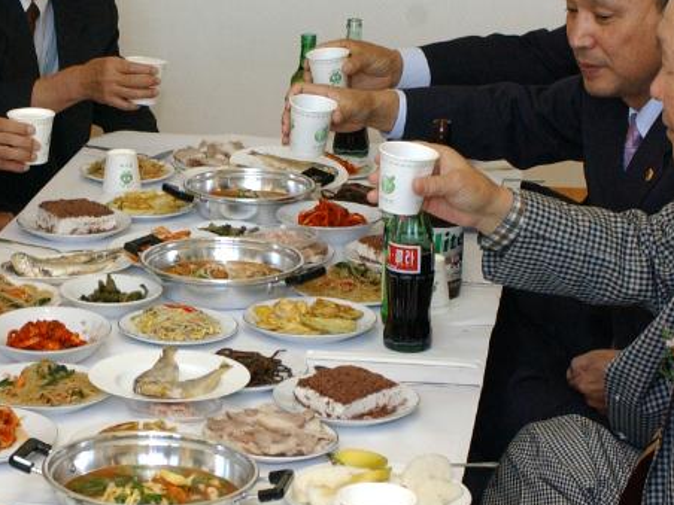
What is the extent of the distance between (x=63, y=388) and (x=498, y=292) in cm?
102

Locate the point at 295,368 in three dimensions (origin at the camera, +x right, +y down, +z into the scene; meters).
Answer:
(-0.06, 0.18, 2.81)

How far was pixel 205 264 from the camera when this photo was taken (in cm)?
336

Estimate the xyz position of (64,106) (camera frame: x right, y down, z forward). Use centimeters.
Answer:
(-69, -37, 450)

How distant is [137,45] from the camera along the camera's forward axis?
687 centimetres

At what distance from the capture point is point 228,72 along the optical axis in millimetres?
6938

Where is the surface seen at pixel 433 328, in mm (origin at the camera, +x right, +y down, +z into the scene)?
(164, 131, 3129)

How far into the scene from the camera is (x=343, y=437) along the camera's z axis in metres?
2.59

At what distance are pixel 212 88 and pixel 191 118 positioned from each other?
0.47ft

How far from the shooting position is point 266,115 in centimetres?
696

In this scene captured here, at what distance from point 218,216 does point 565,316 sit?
0.75 m

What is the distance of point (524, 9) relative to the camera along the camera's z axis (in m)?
6.74

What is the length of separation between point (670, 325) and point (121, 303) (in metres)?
0.93

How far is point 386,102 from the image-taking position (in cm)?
414

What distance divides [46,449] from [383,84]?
232cm

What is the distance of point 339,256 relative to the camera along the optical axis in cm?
356

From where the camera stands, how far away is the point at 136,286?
10.5ft
